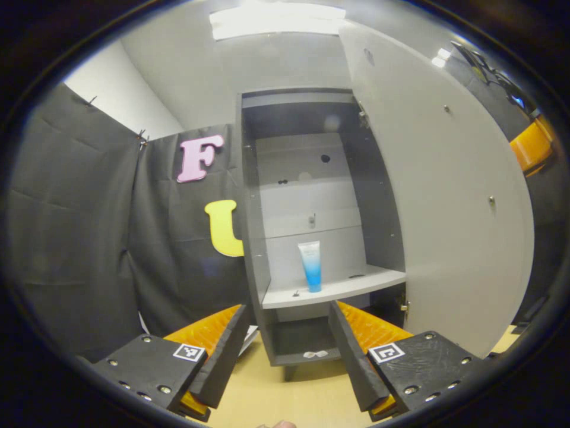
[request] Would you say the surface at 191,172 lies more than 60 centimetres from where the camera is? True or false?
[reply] true
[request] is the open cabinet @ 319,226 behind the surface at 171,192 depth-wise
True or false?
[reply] false
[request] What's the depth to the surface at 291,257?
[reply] I'd estimate 70.2 centimetres.
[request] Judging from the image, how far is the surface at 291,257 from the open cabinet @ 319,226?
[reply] About 17.4 centimetres, straight-line.
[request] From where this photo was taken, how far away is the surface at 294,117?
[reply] About 63.9 centimetres from the camera.
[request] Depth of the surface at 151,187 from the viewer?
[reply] Somewhere near 100.0 centimetres.
